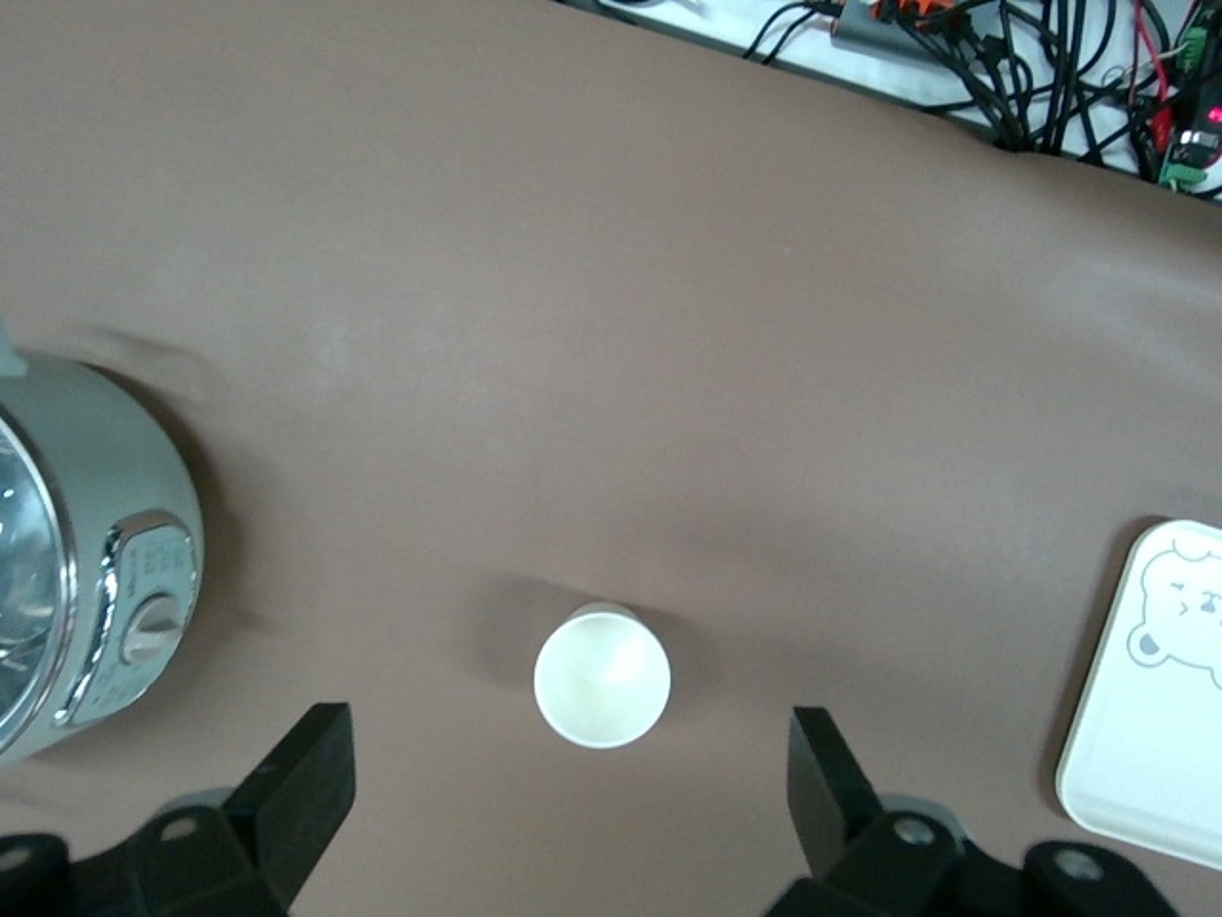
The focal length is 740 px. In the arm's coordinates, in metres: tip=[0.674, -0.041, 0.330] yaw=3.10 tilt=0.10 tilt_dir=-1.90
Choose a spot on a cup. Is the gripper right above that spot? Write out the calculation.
Cup: at (604, 667)
Going straight down, the gripper lands at: (589, 562)
Error right in the picture: about 0.008 m
Error up in the picture: about -0.052 m
Picture right, in the arm's axes = (cos(yaw), sin(yaw)) = (cos(3.10), sin(3.10)) = (-0.999, 0.042)
Picture up, in the arm's axes = (-sin(yaw), cos(yaw)) = (-0.042, -0.999)
Move = error right * picture right + error up * picture up = 0.008 * (-0.999, 0.042) + (-0.052) * (-0.042, -0.999) = (-0.006, 0.052) m
Goal = tip + move = (0.674, -0.041) + (-0.006, 0.052) = (0.668, 0.011) m
Length of the move = sqrt((-0.006)^2 + 0.052^2) = 0.052 m
Lined up (within 0.02 m)? 0.052 >= 0.02, so no
